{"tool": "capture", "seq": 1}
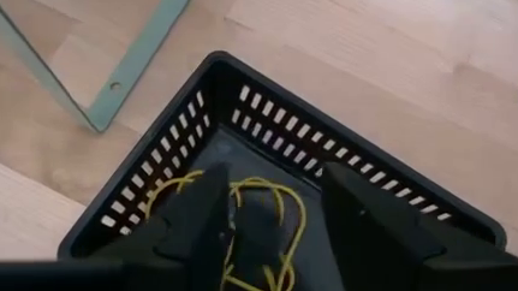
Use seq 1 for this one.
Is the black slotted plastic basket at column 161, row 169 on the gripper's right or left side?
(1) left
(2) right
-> (1) left
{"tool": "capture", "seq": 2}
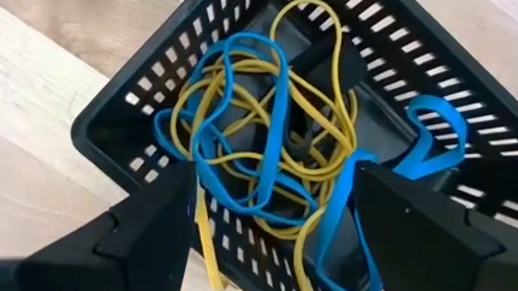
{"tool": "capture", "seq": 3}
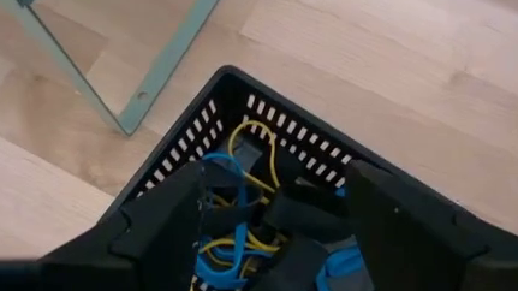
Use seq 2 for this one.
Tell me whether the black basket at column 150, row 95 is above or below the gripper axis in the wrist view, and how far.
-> Up: 1.0 cm.
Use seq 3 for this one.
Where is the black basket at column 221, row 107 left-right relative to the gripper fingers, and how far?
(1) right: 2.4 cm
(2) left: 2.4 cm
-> (2) left: 2.4 cm
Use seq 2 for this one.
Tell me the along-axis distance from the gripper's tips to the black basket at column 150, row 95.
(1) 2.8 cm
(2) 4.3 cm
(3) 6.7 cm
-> (2) 4.3 cm
